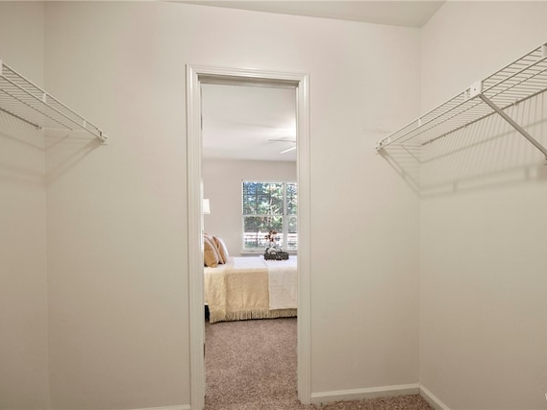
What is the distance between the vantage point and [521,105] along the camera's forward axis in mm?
1260

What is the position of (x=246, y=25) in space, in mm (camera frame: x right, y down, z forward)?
(-163, -1105, 1824)

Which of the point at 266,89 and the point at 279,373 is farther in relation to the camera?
the point at 266,89

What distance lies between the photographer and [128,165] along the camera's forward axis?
1750mm

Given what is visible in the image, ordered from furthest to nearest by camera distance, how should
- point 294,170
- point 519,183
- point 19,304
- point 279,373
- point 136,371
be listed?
point 294,170
point 279,373
point 136,371
point 19,304
point 519,183

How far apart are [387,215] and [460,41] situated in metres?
1.07

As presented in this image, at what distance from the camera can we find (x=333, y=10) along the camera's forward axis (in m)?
1.81

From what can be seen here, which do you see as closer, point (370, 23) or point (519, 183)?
point (519, 183)

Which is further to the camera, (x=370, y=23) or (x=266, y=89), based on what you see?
(x=266, y=89)

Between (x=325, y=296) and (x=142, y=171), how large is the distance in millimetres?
1360

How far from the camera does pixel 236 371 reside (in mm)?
2324

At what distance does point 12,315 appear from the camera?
4.70ft

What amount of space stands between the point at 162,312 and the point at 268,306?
194 cm

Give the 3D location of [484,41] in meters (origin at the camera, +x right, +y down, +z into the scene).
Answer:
(1.06, -0.82, 1.46)

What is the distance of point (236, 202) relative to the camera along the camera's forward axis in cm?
652

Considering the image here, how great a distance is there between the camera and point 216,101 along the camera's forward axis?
317 centimetres

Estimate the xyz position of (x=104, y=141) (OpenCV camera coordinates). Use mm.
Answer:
(-966, -363, 1723)

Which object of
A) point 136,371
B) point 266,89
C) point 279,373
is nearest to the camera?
point 136,371

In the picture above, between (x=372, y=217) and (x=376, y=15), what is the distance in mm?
1285

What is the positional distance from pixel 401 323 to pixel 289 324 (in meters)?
1.68

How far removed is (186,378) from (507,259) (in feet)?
6.06

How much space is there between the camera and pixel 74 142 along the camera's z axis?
5.63ft

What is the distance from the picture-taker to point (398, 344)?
195 centimetres
